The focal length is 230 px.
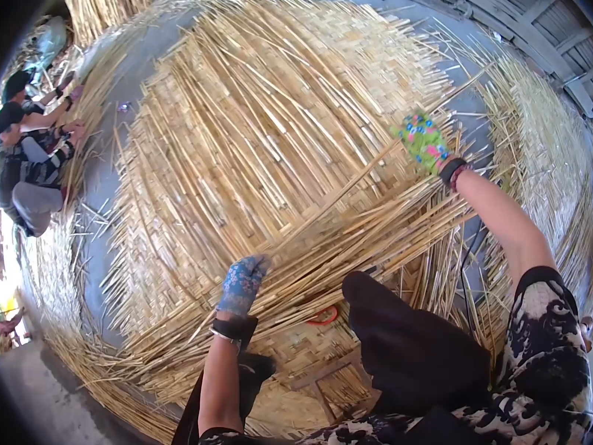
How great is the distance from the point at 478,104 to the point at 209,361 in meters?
1.113

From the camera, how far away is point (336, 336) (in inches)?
24.13

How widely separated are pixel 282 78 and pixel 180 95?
378 mm

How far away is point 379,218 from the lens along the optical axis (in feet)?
1.896

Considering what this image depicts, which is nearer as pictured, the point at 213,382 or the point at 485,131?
the point at 213,382

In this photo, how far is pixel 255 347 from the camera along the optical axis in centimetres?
64.4

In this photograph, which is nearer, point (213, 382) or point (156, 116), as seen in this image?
point (213, 382)

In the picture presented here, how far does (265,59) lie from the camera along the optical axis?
62.7cm

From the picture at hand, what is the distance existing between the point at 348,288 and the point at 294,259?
19.3 centimetres

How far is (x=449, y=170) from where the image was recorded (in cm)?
31.9

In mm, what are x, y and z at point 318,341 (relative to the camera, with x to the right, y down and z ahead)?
(59, 357, 615)

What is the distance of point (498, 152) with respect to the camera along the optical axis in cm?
55.8

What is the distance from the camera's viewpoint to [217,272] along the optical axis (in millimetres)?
633

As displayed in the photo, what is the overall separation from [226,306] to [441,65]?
1040mm

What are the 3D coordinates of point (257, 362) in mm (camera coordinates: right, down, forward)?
(-125, 413, 579)

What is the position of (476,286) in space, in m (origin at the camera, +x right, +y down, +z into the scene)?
(0.608, 0.216, 0.574)

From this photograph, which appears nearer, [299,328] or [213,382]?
[213,382]

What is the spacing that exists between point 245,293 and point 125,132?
82.4cm

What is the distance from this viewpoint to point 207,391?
269mm

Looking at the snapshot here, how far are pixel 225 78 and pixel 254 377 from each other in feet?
3.099

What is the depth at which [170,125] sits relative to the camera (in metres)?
0.661
